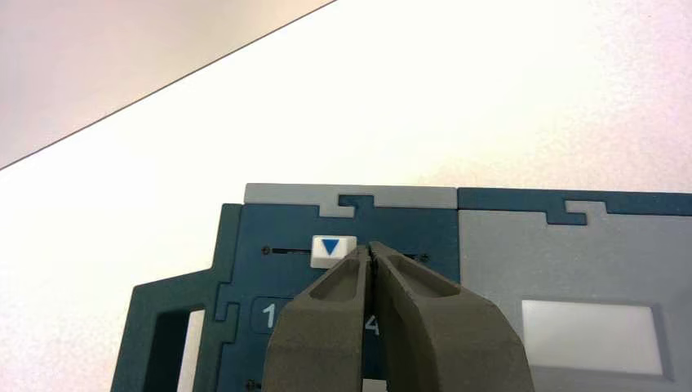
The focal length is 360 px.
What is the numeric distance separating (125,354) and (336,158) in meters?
0.172

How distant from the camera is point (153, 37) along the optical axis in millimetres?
261

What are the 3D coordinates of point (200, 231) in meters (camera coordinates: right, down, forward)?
(-0.106, 0.024, 0.258)

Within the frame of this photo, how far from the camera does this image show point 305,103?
0.280 meters

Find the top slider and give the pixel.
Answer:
(333, 252)

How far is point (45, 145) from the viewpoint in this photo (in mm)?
295

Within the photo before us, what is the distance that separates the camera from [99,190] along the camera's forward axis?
0.277 m

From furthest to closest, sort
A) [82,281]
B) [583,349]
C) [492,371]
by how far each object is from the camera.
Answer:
[82,281]
[583,349]
[492,371]

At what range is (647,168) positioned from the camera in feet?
0.773

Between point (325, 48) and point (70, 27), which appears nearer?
point (70, 27)

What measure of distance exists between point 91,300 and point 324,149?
0.657ft

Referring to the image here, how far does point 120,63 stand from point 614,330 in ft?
1.124

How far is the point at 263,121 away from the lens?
0.279 m

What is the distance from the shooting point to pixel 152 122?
0.956ft

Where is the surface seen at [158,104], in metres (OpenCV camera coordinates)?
(-0.157, -0.080, 0.296)

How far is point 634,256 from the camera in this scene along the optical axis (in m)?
0.143

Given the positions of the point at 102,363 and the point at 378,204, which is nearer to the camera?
the point at 378,204

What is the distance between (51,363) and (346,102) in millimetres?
281
